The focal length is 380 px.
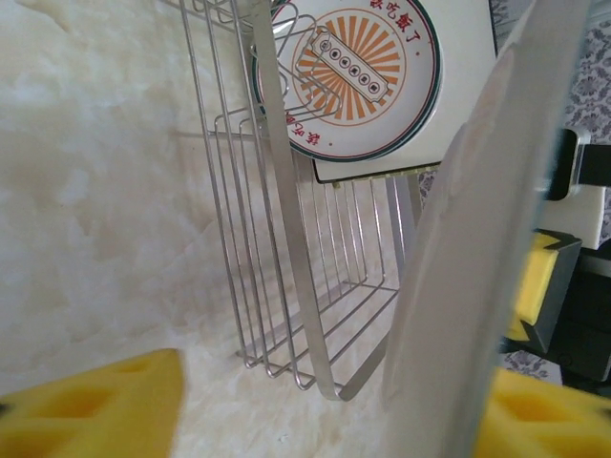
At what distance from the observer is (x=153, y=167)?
0.908 ft

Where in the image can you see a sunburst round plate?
(348, 76)

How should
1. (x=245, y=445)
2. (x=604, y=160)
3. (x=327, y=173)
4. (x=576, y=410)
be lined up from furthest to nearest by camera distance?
1. (x=327, y=173)
2. (x=245, y=445)
3. (x=604, y=160)
4. (x=576, y=410)

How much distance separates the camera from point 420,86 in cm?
36.3

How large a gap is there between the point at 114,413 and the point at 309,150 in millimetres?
331

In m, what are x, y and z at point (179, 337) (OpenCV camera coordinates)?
(-0.090, 0.080, 0.284)

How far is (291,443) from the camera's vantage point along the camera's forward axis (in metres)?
0.392

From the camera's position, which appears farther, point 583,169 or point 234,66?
point 234,66

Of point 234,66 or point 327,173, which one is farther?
point 327,173

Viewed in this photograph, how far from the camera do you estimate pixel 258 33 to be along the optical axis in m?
0.226

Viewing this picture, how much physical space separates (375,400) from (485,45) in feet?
1.674

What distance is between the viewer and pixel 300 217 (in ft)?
0.765

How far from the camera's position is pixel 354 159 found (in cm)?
37.9

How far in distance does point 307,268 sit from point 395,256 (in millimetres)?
536

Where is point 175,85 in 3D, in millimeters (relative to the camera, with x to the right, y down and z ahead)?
(-100, -119, 302)

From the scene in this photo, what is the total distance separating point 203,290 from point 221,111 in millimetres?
165

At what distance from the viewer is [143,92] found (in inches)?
10.84

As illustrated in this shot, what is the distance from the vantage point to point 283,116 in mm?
227
